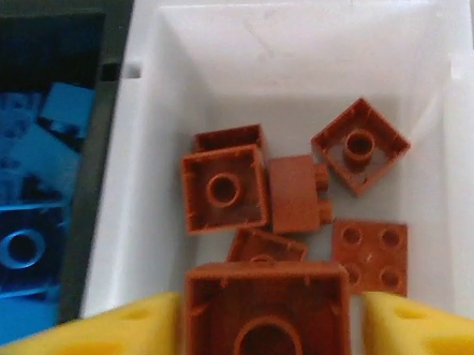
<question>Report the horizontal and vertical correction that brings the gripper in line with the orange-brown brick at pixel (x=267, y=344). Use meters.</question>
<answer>Left: 0.001 meters; down: 0.008 meters.</answer>
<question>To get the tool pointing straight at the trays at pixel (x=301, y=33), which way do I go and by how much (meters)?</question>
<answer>Right: 0.012 meters; up: 0.043 meters.</answer>
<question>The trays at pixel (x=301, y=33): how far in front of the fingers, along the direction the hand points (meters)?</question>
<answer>0.099 meters.</answer>
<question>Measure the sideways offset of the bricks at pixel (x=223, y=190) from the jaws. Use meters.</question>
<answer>Left: 0.019 meters.</answer>
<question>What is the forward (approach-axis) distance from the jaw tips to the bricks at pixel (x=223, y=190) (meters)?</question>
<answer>0.082 meters.</answer>
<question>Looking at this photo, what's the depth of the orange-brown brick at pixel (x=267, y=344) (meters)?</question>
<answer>0.095 meters.</answer>
